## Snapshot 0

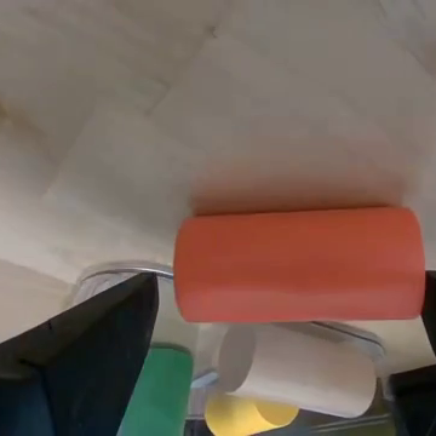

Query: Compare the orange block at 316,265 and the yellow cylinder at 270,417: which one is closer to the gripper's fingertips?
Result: orange block
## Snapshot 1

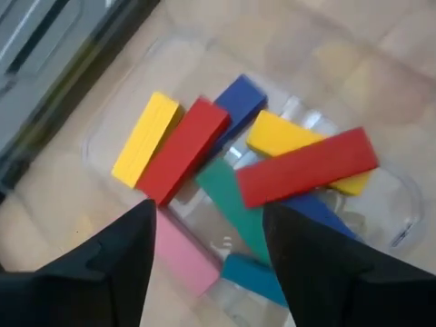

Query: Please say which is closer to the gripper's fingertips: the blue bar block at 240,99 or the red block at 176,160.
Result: red block
